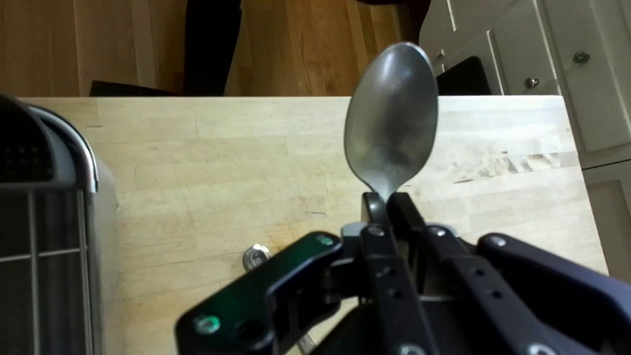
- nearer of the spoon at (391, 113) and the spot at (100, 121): spoon at (391, 113)
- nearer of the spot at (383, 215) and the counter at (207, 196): spot at (383, 215)
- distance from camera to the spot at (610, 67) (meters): 0.828
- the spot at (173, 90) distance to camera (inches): 50.2
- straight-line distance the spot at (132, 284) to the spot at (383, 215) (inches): 10.7
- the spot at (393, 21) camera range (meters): 1.649
